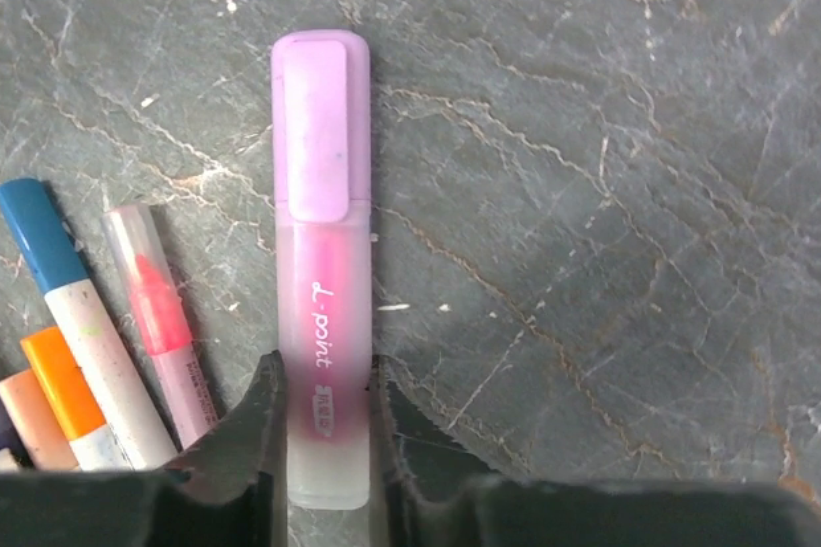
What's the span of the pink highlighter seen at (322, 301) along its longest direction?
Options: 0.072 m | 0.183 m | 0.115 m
0.115 m
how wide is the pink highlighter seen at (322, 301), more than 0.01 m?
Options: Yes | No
Yes
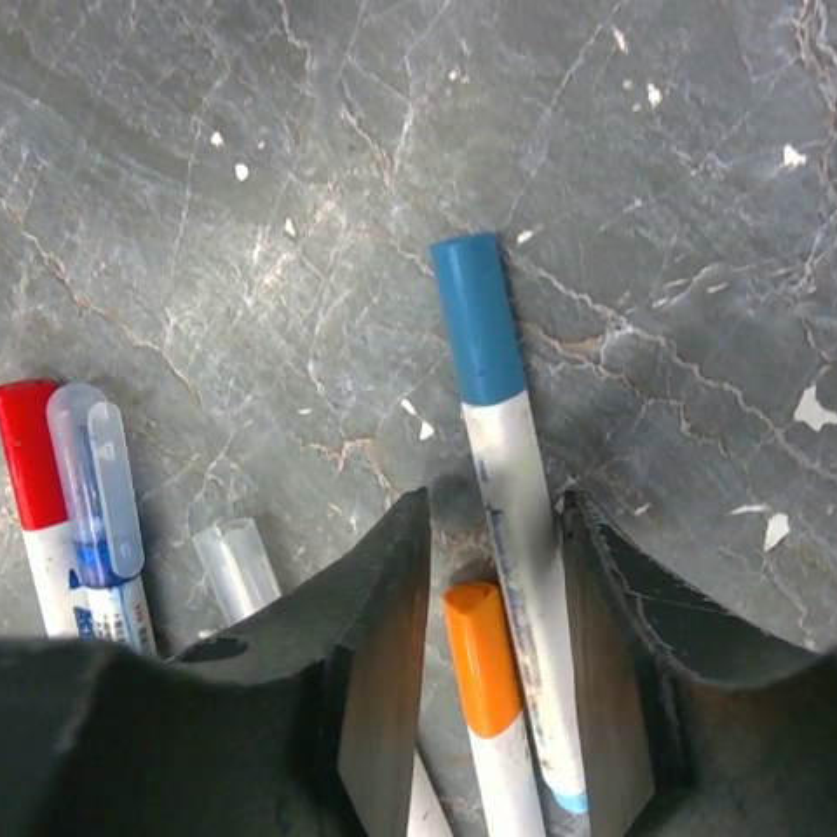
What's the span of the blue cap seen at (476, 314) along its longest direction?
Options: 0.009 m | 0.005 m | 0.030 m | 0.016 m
0.030 m
